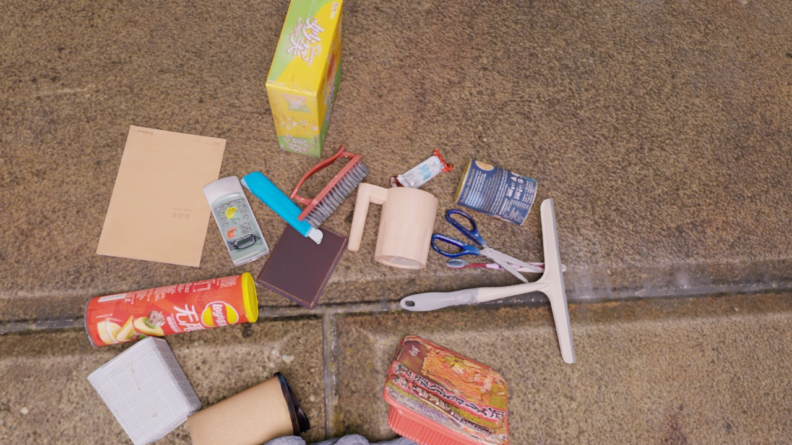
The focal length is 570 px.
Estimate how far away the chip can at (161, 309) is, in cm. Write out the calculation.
Opposite edges: (85, 323), (256, 296)
Real size parallel to the image plane ≈ 24.1 cm
Size in pixels = √((256 − 85)² + (323 − 296)²) = 173 px
Depth = focal length × real size ÷ size in pixels = 570 × 24.1 ÷ 173 = 79.4 cm
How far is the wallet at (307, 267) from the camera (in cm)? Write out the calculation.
Opposite edges: (324, 227), (288, 298)
Real size parallel to the image plane ≈ 12.0 cm
Size in pixels = √((324 − 288)² + (298 − 227)²) = 80 px
Depth = focal length × real size ÷ size in pixels = 570 × 12.0 ÷ 80 = 85.5 cm
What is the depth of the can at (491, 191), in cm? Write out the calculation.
Opposite edges: (460, 179), (532, 204)
Real size parallel to the image plane ≈ 11.7 cm
Size in pixels = √((532 − 460)² + (204 − 179)²) = 76 px
Depth = focal length × real size ÷ size in pixels = 570 × 11.7 ÷ 76 = 87.8 cm
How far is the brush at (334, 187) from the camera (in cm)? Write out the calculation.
Opposite edges: (358, 154), (298, 220)
Real size parallel to the image plane ≈ 13.3 cm
Size in pixels = √((358 − 298)² + (220 − 154)²) = 89 px
Depth = focal length × real size ÷ size in pixels = 570 × 13.3 ÷ 89 = 85.2 cm
